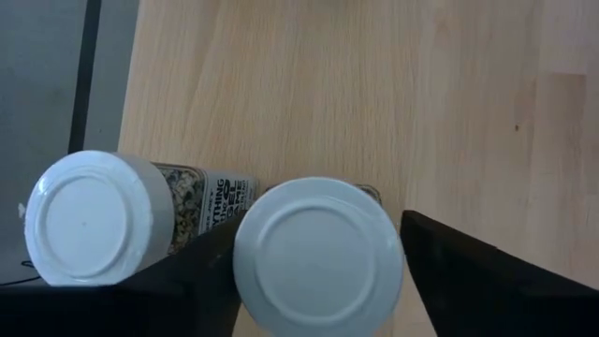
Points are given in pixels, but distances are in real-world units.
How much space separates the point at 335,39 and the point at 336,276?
162 mm

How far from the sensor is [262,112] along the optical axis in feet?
0.648

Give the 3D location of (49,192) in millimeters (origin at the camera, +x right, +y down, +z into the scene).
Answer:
(-76, 6, 90)

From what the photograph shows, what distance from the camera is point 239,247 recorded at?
0.080 m

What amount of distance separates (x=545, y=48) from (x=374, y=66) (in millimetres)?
240

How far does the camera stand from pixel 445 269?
0.258 feet

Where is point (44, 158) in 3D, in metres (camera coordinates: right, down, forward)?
(-1.064, -0.055, 1.239)

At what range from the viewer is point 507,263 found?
2.63 inches

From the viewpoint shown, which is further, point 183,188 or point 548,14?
point 548,14

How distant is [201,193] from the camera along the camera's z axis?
0.116 meters

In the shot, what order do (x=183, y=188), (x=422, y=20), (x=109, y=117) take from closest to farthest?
1. (x=183, y=188)
2. (x=422, y=20)
3. (x=109, y=117)

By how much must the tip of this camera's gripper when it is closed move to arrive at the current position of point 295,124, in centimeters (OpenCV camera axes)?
(-1.4, -5.0, 8.4)

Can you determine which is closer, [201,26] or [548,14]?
[201,26]

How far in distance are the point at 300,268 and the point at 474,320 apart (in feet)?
0.137

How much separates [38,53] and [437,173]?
1671 mm

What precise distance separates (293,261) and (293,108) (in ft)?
0.439

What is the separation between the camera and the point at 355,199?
0.078m

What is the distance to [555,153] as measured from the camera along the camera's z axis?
0.970ft

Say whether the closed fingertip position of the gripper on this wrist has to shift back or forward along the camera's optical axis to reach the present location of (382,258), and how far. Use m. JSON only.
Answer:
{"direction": "back", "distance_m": 0.035}

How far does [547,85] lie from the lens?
301 millimetres

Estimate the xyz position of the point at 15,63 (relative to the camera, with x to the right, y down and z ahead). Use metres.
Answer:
(-1.235, -0.469, 1.296)

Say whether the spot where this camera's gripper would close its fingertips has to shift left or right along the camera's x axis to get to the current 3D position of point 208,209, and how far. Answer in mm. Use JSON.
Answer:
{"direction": "left", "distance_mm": 48}

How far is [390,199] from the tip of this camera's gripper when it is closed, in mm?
84

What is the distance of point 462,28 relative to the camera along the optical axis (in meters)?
0.318

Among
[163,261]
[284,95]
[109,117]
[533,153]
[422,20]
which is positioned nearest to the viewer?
[163,261]

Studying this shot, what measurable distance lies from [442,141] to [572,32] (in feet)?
0.545

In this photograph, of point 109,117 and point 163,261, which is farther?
point 109,117
